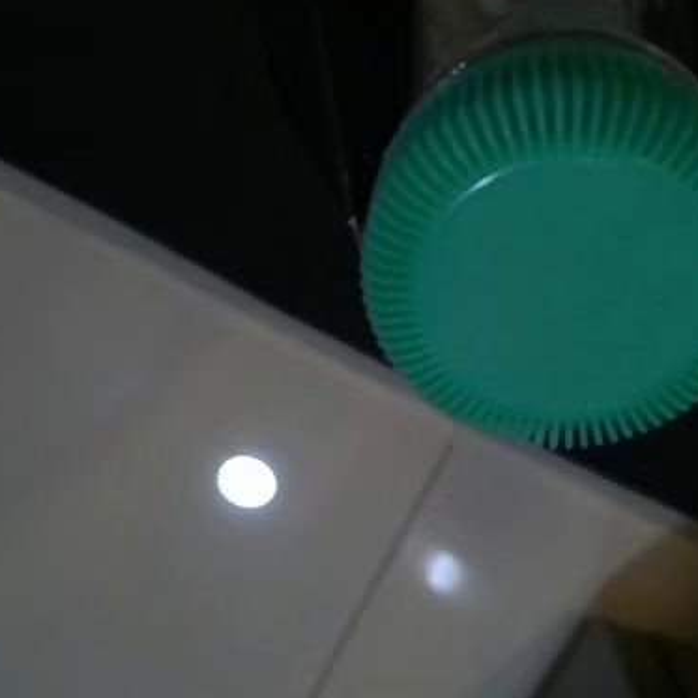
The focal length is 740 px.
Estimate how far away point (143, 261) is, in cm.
58.2
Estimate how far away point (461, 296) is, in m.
0.07
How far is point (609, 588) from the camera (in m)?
0.68
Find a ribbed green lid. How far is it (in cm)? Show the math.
Location: (571, 255)
Endpoints: (461, 72), (661, 421)
Span in the image = √((661 - 461)² + (421 - 72)²) = 402 px
True span ≈ 3.8 cm
Depth = focal length × true span / span in the image = 740 × 3.8 / 402 = 7.0 cm
